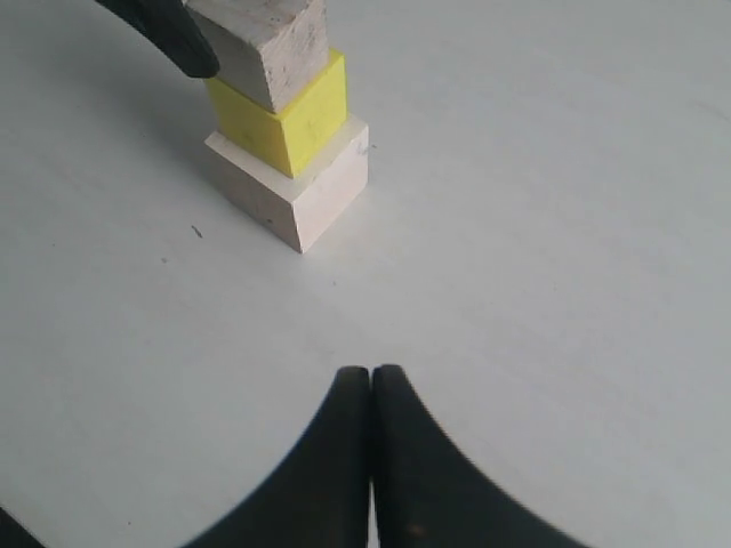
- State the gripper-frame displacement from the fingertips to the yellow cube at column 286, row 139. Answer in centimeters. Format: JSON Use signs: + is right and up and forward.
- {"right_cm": -4.4, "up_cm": 2.1, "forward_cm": 23.0}
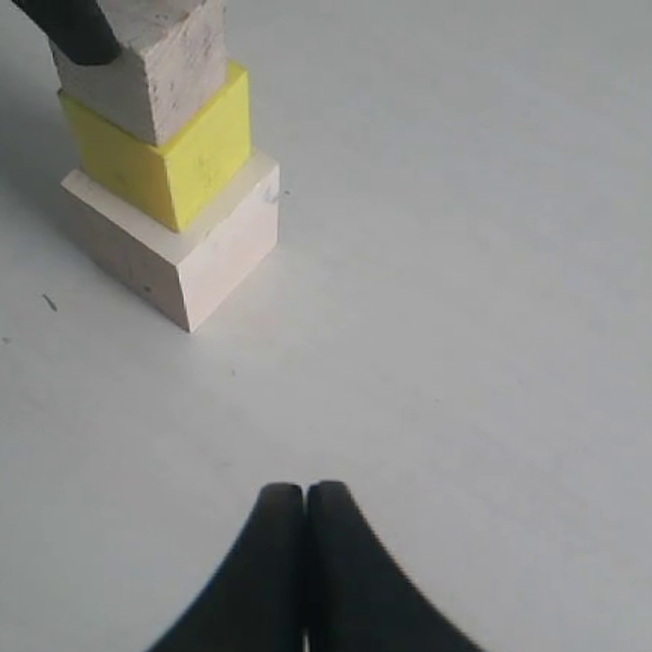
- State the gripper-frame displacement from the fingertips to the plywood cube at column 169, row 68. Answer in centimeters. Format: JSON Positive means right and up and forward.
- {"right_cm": -4.8, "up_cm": 6.9, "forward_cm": 20.3}
